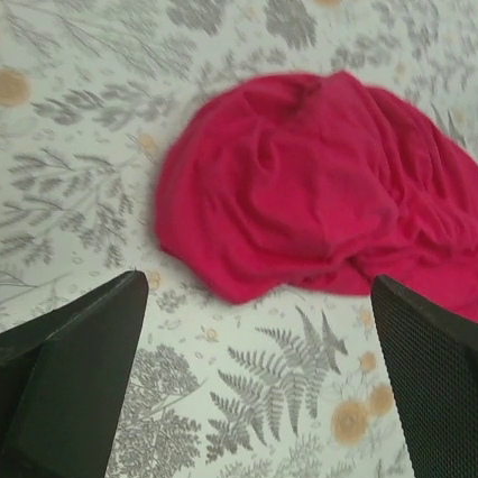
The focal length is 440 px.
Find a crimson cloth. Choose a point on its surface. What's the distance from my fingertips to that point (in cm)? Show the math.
Where the fingertips would meet: at (255, 281), depth ≈ 14.9 cm
Crimson cloth: at (314, 182), depth ≈ 34.6 cm
Forward = object depth - fingertip depth = 34.6 - 14.9 = 19.7 cm
Right of the fingertips ≈ 4.5 cm
Down from the fingertips ≈ -5.4 cm
Total distance = √(forward² + right² + down²) = √(19.7² + 4.5² + (-5.4)²) = 20.9 cm
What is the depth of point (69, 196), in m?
0.323
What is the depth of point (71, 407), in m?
0.093
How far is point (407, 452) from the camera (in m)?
0.423
